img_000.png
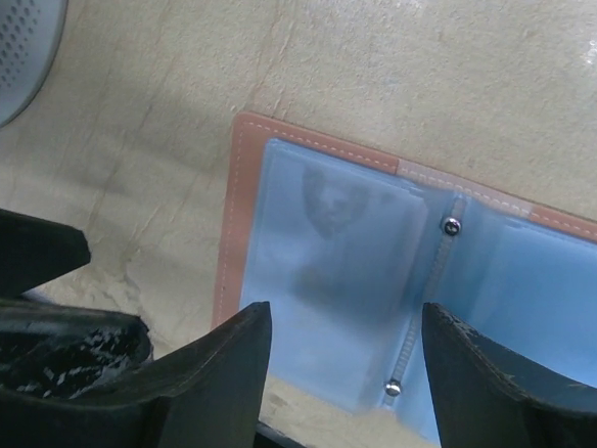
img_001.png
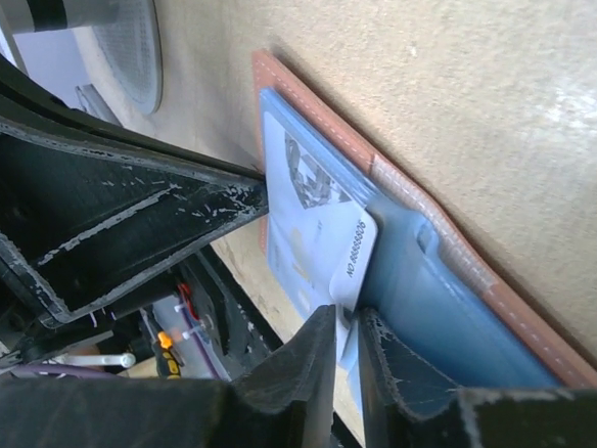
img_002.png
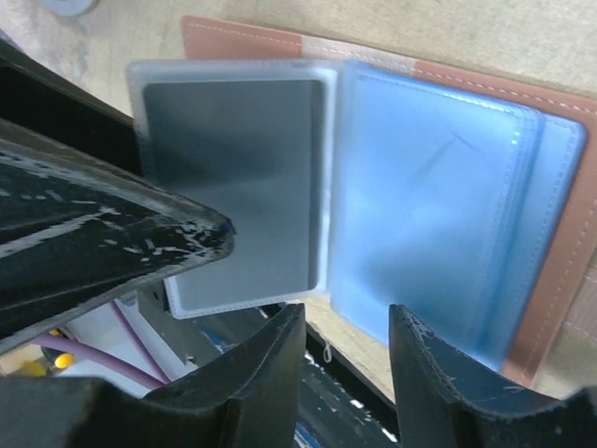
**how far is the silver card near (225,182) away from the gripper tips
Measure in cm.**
5.9

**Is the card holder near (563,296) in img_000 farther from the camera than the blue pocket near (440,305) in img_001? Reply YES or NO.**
YES.

